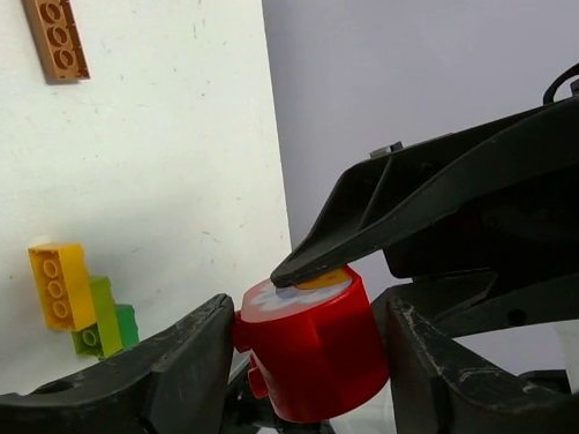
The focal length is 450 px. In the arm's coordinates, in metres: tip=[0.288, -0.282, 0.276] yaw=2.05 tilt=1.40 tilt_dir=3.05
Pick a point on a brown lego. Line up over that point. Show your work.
Brown lego: pixel (49, 9)
Spot straight below the gripper: (277, 306)
Offset right in the image ≈ 0.096 m (measured parallel to the ground, though from here the point appears left of the landing spot)
Offset up in the image ≈ 0.216 m
Image right, in the arm's axes = (cos(yaw), sin(yaw)) = (cos(2.05), sin(2.05)) = (-0.461, 0.887)
Image up, in the arm's axes = (-sin(yaw), cos(yaw)) = (-0.887, -0.461)
Move = offset right · image right + offset up · image up = 0.096 · (-0.461, 0.887) + 0.216 · (-0.887, -0.461) = (-0.236, -0.014) m
Target = tip + move = (0.288, -0.282) + (-0.236, -0.014) = (0.052, -0.296) m
Distance to move = √((-0.236)² + (-0.014)²) = 0.236 m
Lined up already (within 0.02 m)? 0.236 ≥ 0.02, so no
